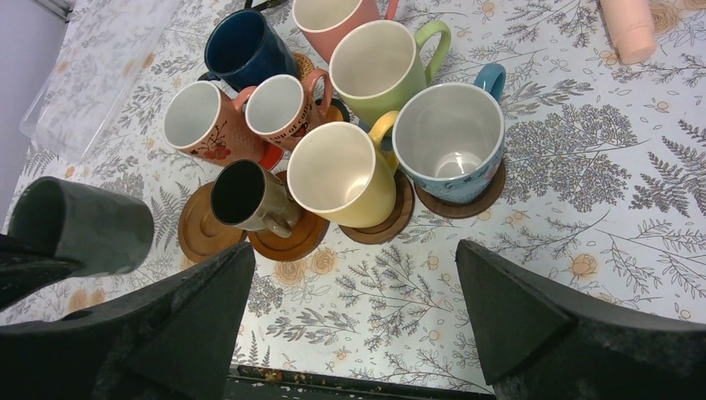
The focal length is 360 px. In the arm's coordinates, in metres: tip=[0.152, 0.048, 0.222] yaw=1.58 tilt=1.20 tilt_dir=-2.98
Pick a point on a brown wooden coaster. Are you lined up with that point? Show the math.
Brown wooden coaster: at (375, 235)
Where the gripper would land if lowered straight down: (441, 285)
Gap right in the picture: about -0.063 m
Gap up in the picture: about 0.053 m
Picture right, in the arm's axes = (cos(yaw), sin(yaw)) = (cos(1.58), sin(1.58)) = (-0.009, 1.000)
Picture up, in the arm's axes = (-sin(yaw), cos(yaw)) = (-1.000, -0.009)
Move = gap right * picture right + gap up * picture up = -0.063 * (-0.009, 1.000) + 0.053 * (-1.000, -0.009) = (-0.052, -0.063) m
Target = tip + move = (0.152, 0.048) + (-0.052, -0.063) = (0.100, -0.015) m
Distance to move = sqrt((-0.052)^2 + (-0.063)^2) = 0.082 m
Lined up (within 0.02 m)? 0.082 >= 0.02, so no
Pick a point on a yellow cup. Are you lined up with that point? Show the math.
Yellow cup: at (339, 170)
Where the gripper would land if lowered straight down: (441, 285)
Gap right in the picture: about -0.085 m
Gap up in the picture: about 0.112 m
Picture right, in the arm's axes = (cos(yaw), sin(yaw)) = (cos(1.58), sin(1.58)) = (-0.009, 1.000)
Picture up, in the arm's axes = (-sin(yaw), cos(yaw)) = (-1.000, -0.009)
Move = gap right * picture right + gap up * picture up = -0.085 * (-0.009, 1.000) + 0.112 * (-1.000, -0.009) = (-0.111, -0.086) m
Target = tip + move = (0.152, 0.048) + (-0.111, -0.086) = (0.041, -0.038) m
Distance to move = sqrt((-0.111)^2 + (-0.086)^2) = 0.140 m
Lined up (within 0.02 m)? 0.140 >= 0.02, so no
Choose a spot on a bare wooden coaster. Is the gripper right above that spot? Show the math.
Bare wooden coaster: at (206, 237)
Where the gripper would land if lowered straight down: (441, 285)
Gap right in the picture: about -0.288 m
Gap up in the picture: about 0.068 m
Picture right, in the arm's axes = (cos(yaw), sin(yaw)) = (cos(1.58), sin(1.58)) = (-0.009, 1.000)
Picture up, in the arm's axes = (-sin(yaw), cos(yaw)) = (-1.000, -0.009)
Move = gap right * picture right + gap up * picture up = -0.288 * (-0.009, 1.000) + 0.068 * (-1.000, -0.009) = (-0.065, -0.289) m
Target = tip + move = (0.152, 0.048) + (-0.065, -0.289) = (0.087, -0.241) m
Distance to move = sqrt((-0.065)^2 + (-0.289)^2) = 0.296 m
Lined up (within 0.02 m)? 0.296 >= 0.02, so no
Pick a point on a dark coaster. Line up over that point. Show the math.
Dark coaster: at (280, 249)
Where the gripper would land if lowered straight down: (441, 285)
Gap right in the picture: about -0.175 m
Gap up in the picture: about 0.045 m
Picture right, in the arm's axes = (cos(yaw), sin(yaw)) = (cos(1.58), sin(1.58)) = (-0.009, 1.000)
Picture up, in the arm's axes = (-sin(yaw), cos(yaw)) = (-1.000, -0.009)
Move = gap right * picture right + gap up * picture up = -0.175 * (-0.009, 1.000) + 0.045 * (-1.000, -0.009) = (-0.043, -0.175) m
Target = tip + move = (0.152, 0.048) + (-0.043, -0.175) = (0.109, -0.127) m
Distance to move = sqrt((-0.043)^2 + (-0.175)^2) = 0.180 m
Lined up before moving (within 0.02 m)? 0.180 >= 0.02, so no
